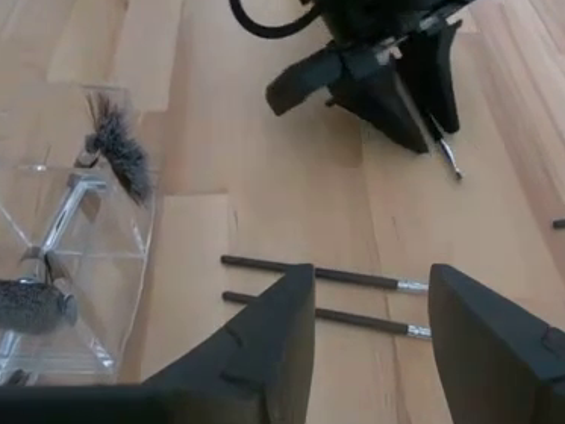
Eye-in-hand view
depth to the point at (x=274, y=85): 0.313 meters
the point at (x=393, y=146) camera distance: 0.353 meters
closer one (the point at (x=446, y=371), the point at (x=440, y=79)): the point at (x=446, y=371)
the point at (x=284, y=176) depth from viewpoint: 0.336 meters
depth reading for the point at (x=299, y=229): 0.312 meters
